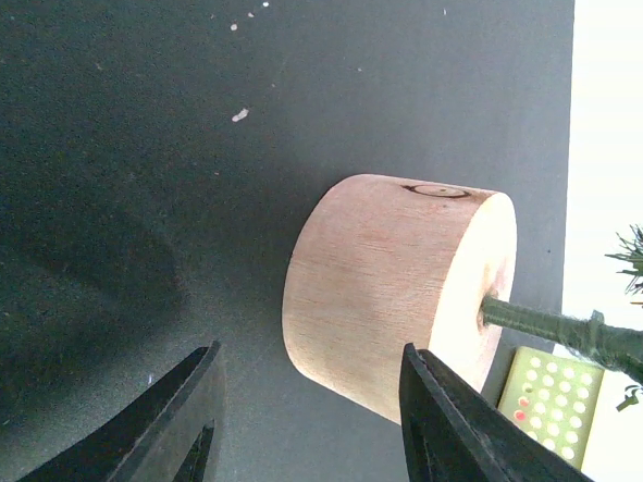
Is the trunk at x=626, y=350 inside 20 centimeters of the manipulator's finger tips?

Yes.

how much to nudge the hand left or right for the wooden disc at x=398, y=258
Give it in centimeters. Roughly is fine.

Right 2 centimeters.

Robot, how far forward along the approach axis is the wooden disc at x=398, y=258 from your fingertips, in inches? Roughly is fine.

1 inch.

